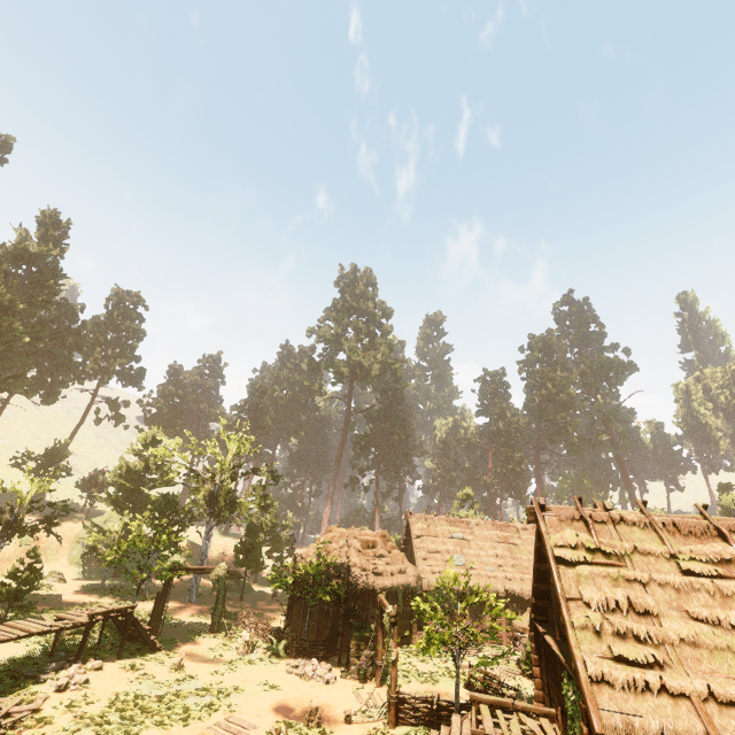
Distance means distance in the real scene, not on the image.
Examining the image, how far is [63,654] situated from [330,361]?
55.0 metres

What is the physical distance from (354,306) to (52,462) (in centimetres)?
5021

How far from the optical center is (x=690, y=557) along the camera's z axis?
10.7m

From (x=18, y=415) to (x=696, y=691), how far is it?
346 feet

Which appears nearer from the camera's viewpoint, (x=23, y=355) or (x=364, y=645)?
(x=364, y=645)

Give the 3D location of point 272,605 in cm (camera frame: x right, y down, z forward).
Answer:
(-808, 2032, 3134)

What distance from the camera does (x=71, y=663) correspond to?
14.8 metres

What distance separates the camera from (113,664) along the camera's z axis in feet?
51.9

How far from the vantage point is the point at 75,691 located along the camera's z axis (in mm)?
13227

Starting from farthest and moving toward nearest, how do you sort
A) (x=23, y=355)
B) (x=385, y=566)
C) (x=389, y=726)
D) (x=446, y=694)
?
(x=23, y=355)
(x=385, y=566)
(x=446, y=694)
(x=389, y=726)

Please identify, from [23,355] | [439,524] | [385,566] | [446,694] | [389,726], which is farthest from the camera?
[23,355]

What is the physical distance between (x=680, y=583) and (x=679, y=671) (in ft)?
8.14

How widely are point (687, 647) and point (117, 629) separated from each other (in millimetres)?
24721

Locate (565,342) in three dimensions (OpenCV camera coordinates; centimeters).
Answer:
(4070, -507, 7550)

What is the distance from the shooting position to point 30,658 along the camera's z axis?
14.9 metres

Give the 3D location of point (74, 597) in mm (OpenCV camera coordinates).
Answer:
(-21271, 16692, 26641)

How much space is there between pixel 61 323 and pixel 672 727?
61.1 m

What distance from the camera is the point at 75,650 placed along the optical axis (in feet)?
52.7

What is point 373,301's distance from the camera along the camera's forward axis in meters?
72.3

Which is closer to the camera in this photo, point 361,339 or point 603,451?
point 361,339

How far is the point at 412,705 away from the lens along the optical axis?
13.9 m

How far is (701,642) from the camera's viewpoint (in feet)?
28.3

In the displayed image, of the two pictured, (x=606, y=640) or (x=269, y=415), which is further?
(x=269, y=415)
